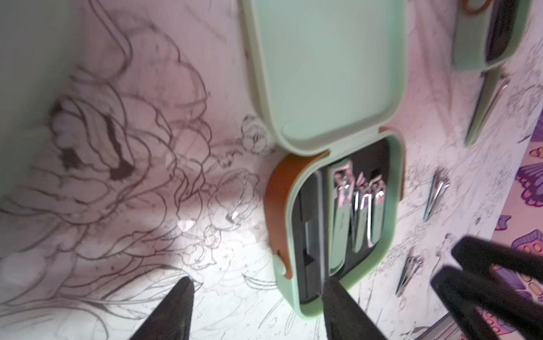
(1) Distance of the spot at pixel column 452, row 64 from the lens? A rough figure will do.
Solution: About 8 inches
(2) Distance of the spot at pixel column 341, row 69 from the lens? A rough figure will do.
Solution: About 5 inches
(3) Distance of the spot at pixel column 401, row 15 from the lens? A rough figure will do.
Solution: About 5 inches
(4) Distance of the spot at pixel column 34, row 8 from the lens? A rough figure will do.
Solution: About 2 inches
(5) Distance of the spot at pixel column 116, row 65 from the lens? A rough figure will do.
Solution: About 3 inches
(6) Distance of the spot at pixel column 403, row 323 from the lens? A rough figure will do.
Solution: About 13 inches
